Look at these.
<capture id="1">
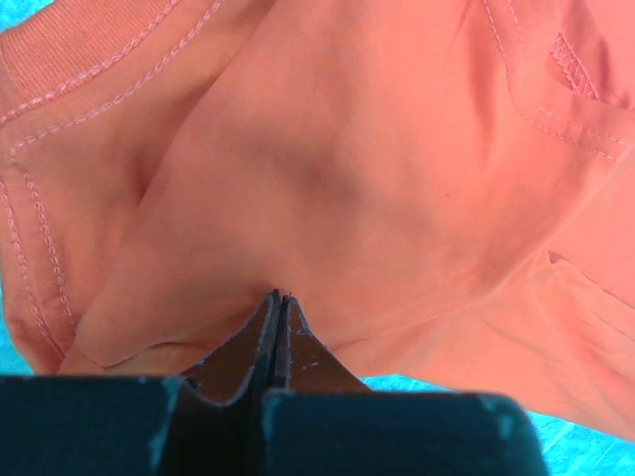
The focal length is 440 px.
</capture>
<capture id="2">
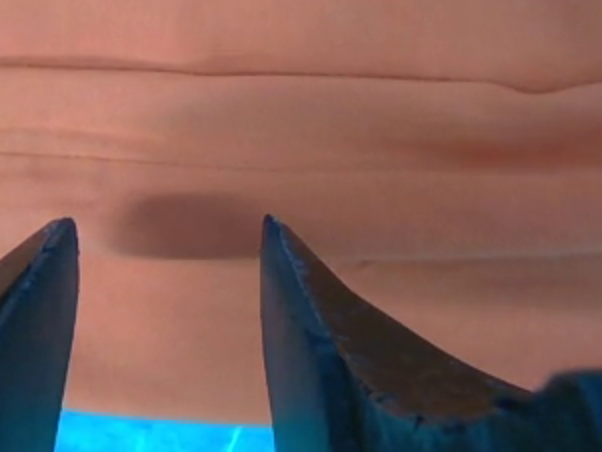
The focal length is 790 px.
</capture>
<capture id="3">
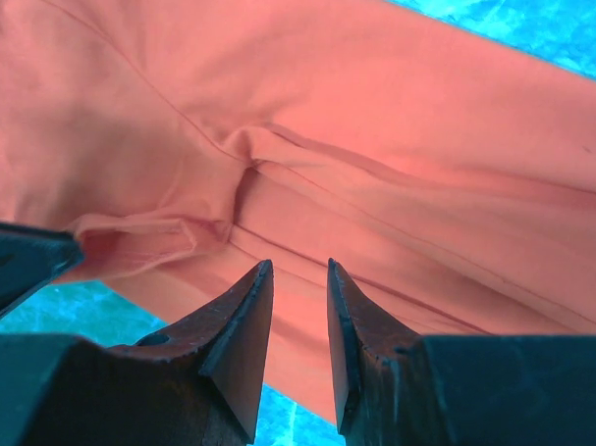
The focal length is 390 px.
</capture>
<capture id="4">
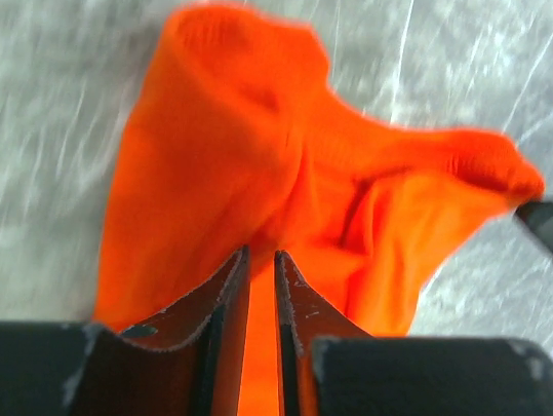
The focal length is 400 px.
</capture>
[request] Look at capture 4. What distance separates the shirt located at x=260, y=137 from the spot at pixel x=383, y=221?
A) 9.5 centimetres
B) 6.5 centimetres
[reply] A) 9.5 centimetres
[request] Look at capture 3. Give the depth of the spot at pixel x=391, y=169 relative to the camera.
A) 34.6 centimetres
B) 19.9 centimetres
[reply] B) 19.9 centimetres
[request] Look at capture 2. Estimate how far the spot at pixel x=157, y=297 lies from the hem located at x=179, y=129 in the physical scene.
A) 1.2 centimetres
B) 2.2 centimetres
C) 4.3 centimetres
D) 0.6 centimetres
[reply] C) 4.3 centimetres
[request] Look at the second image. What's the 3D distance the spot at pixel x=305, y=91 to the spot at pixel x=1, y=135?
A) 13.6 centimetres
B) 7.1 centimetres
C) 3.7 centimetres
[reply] B) 7.1 centimetres
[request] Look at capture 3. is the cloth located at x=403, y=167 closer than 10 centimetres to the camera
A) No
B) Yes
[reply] A) No
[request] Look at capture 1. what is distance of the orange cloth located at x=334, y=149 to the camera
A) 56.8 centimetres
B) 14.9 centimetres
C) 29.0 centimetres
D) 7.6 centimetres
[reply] B) 14.9 centimetres
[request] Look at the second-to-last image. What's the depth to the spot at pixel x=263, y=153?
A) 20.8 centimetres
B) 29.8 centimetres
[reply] A) 20.8 centimetres
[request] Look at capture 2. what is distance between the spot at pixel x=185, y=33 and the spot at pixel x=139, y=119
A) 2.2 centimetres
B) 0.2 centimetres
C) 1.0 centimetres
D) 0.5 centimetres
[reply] A) 2.2 centimetres
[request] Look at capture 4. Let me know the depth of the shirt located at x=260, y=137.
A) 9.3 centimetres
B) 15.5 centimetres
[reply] B) 15.5 centimetres
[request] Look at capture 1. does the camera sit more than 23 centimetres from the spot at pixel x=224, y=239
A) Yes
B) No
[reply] B) No
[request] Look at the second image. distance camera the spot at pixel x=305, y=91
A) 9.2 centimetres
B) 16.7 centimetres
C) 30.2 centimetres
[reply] B) 16.7 centimetres
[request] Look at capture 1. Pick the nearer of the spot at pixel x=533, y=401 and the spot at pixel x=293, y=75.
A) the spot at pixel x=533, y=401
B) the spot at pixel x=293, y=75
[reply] B) the spot at pixel x=293, y=75
